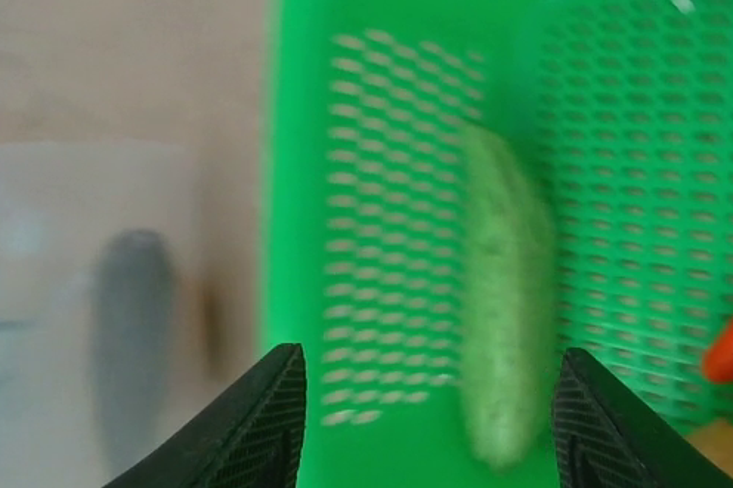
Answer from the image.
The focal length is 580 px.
- the cucumber at <510, 308> width across: 3.3 cm
- the cucumber at <510, 308> depth estimate: 20.5 cm
- the cucumber at <510, 308> length: 11.5 cm
